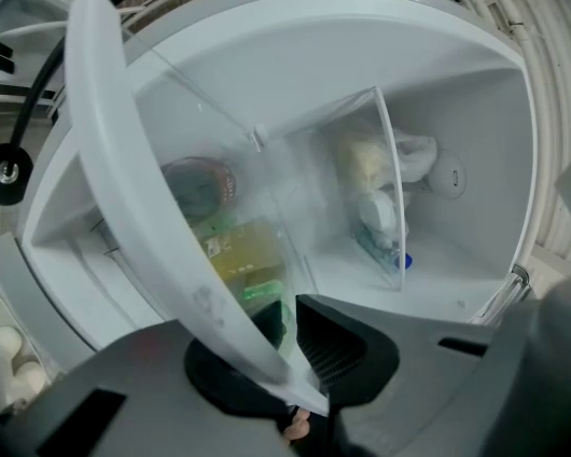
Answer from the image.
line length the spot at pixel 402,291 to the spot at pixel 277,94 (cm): 44.7
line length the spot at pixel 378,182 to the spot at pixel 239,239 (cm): 32.7
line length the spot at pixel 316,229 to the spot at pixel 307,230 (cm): 3.1
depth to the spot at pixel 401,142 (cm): 29.6
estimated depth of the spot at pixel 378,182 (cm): 33.7
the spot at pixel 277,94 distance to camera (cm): 13.9
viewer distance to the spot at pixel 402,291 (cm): 32.4
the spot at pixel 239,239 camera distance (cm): 28.3
